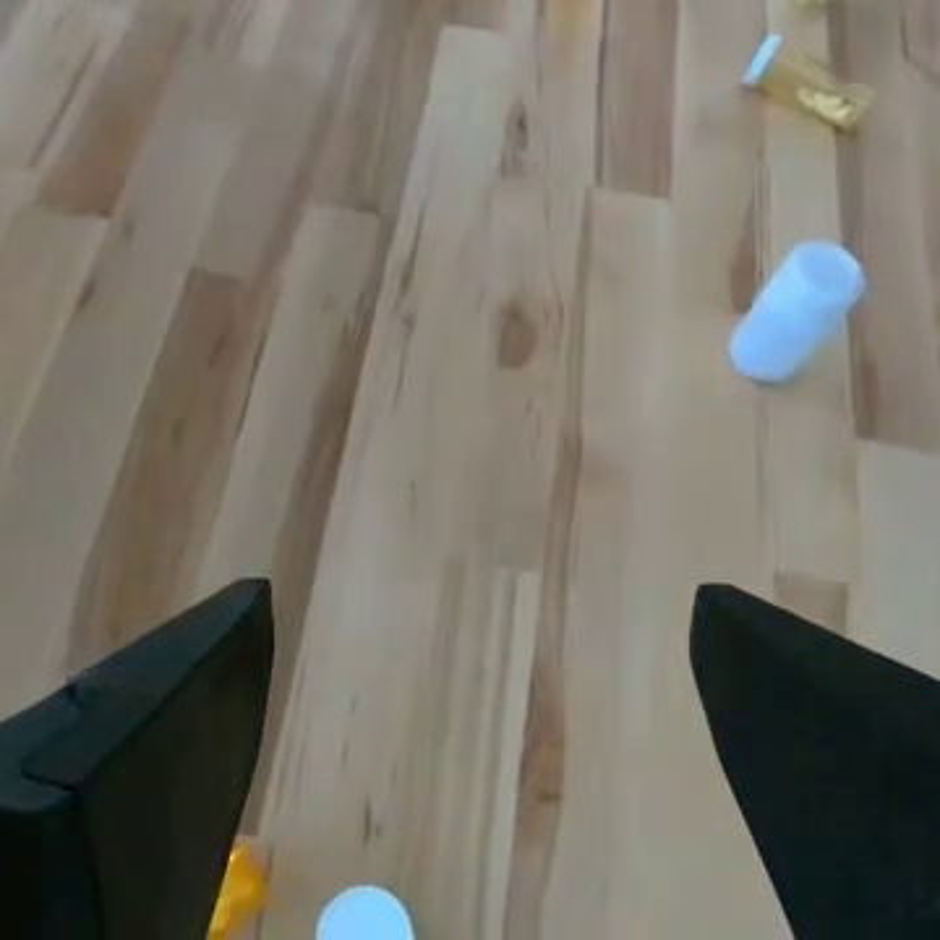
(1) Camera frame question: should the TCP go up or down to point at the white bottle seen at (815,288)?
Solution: Up
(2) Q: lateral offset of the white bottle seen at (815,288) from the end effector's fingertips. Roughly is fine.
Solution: Right by 6 inches
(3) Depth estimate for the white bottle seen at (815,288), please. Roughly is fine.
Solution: 13 inches
